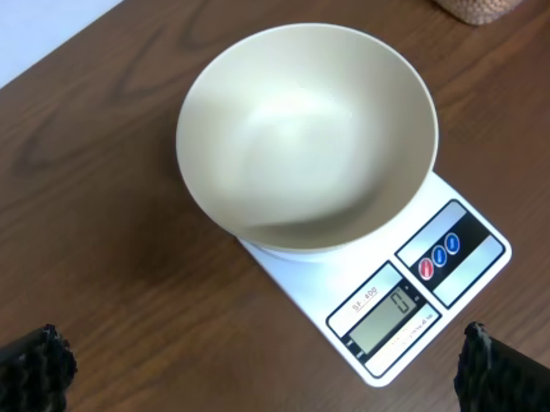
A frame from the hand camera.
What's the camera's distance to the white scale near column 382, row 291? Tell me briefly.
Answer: It's roughly 31.0 cm from the lens.
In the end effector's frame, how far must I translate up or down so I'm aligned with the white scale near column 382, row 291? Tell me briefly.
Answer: Shift 11.9 cm down.
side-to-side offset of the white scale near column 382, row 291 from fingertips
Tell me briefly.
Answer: Approximately 8.5 cm right.
